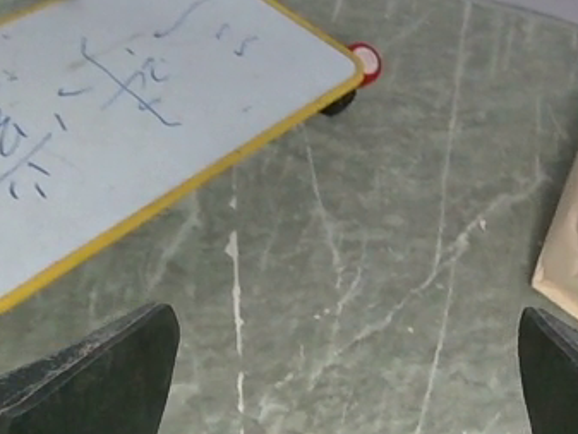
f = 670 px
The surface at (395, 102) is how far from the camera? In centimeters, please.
Looks like 65.4 centimetres.
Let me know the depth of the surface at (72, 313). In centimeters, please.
Its depth is about 49.7 centimetres.
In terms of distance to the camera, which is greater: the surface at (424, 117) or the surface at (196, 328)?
The surface at (424, 117) is farther.
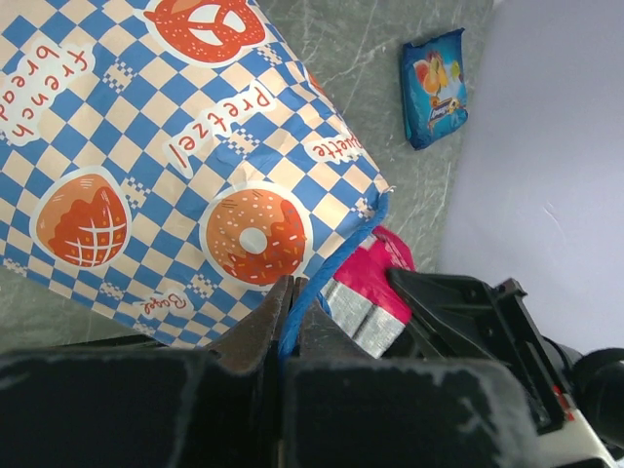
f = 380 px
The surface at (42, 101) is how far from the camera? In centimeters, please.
Looks like 14.6 centimetres.
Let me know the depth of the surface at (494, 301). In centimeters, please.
Its depth is about 26.6 centimetres.
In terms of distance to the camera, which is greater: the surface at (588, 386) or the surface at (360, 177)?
The surface at (588, 386) is farther.
